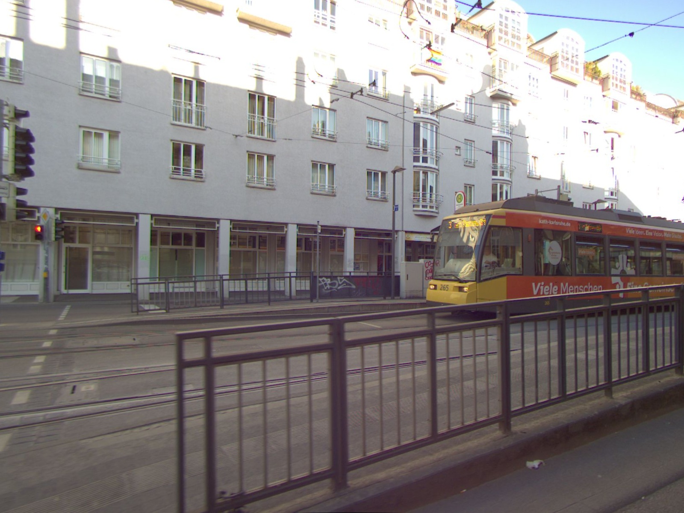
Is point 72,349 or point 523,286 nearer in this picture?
point 72,349

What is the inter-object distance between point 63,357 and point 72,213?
10834 millimetres

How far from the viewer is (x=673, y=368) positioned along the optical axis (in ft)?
14.6

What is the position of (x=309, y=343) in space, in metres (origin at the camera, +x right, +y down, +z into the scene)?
(-0.66, 1.72, 8.64)

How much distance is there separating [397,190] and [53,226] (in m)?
16.4

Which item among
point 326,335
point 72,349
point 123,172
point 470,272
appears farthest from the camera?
point 123,172

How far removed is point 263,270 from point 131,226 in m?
6.79

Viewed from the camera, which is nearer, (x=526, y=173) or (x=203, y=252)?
(x=203, y=252)

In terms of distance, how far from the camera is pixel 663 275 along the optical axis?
14.8 metres

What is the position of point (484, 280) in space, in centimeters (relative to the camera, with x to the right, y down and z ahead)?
(376, 61, 1102)

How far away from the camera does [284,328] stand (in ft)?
35.3

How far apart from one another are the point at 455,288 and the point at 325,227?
37.4 ft

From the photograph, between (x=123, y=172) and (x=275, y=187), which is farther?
(x=275, y=187)

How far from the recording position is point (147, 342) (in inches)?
352

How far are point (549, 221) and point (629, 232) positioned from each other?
422 centimetres

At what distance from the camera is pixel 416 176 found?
25.7 metres

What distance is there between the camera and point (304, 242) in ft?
83.2

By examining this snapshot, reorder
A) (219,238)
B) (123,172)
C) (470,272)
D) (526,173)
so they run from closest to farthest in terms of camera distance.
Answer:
1. (470,272)
2. (123,172)
3. (219,238)
4. (526,173)

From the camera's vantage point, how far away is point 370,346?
8.36 meters

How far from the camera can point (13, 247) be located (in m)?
18.4

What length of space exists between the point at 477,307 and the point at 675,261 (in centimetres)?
1010

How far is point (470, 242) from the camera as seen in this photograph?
455 inches

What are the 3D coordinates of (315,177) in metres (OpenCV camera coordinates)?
(-1.34, -3.90, 21.68)
